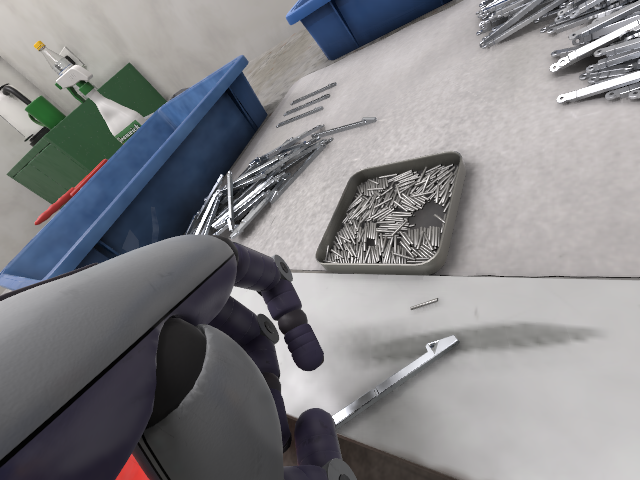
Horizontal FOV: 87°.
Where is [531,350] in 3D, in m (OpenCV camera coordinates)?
(0.096, 0.050, 0.154)

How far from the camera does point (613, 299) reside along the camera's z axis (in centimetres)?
14.9

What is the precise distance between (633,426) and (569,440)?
2.1cm

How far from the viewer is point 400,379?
6.89 inches

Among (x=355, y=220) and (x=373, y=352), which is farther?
(x=355, y=220)

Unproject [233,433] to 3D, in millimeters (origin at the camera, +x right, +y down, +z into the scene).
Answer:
(-19, 43, 76)

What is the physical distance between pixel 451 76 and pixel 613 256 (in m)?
0.254

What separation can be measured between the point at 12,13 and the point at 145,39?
63.4cm

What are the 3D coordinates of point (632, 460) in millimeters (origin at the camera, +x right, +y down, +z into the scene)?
(109, 77, 117)

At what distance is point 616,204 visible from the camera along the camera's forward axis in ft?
0.582

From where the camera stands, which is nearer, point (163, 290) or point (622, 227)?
point (163, 290)

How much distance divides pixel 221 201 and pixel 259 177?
64 millimetres

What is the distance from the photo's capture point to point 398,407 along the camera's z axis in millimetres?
171

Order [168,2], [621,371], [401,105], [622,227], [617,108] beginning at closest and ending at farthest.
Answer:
1. [621,371]
2. [622,227]
3. [617,108]
4. [401,105]
5. [168,2]

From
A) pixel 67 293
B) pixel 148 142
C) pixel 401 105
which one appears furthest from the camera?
pixel 148 142

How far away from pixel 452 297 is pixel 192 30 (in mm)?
1279

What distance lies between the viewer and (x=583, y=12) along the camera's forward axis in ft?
0.935

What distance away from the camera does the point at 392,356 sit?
19.0cm

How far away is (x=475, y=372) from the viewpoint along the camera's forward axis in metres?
0.162

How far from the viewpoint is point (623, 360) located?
135mm

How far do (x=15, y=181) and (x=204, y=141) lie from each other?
1701mm

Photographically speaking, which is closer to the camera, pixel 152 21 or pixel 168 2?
pixel 168 2

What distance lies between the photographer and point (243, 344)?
16.4 cm
